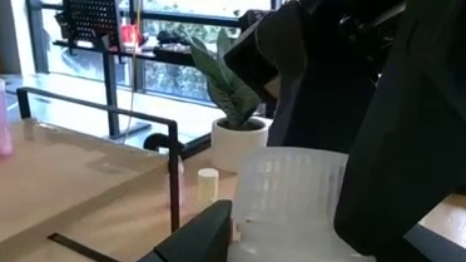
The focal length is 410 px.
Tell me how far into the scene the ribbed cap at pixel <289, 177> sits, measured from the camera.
Maybe 8.9 cm.
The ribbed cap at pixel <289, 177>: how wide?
The ribbed cap at pixel <289, 177>: about 1.7 cm.
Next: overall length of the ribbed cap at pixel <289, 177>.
Roughly 2.4 cm at its longest.
